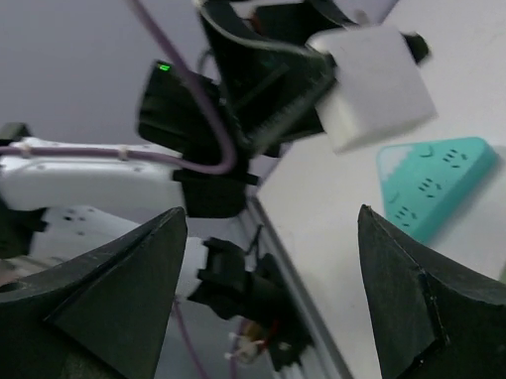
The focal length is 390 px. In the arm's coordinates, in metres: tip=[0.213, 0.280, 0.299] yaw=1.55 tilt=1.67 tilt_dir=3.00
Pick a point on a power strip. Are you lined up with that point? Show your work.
Power strip: pixel (428, 177)
Where the gripper would land if lowered straight down: right of the image
Gap right in the image: about -0.035 m
Gap up in the image: about 0.226 m
Image right, in the arm's axes = (cos(yaw), sin(yaw)) = (cos(1.55), sin(1.55)) = (0.021, 1.000)
Image up, in the arm's axes = (-sin(yaw), cos(yaw)) = (-1.000, 0.021)
Move = gap right * image right + gap up * image up = -0.035 * (0.021, 1.000) + 0.226 * (-1.000, 0.021) = (-0.227, -0.030) m
New position = tip + move = (0.213, 0.280) + (-0.227, -0.030) = (-0.014, 0.250) m
Distance to move = sqrt((-0.227)^2 + (-0.030)^2) = 0.229 m
Lined up (within 0.02 m)? 0.229 >= 0.02, so no
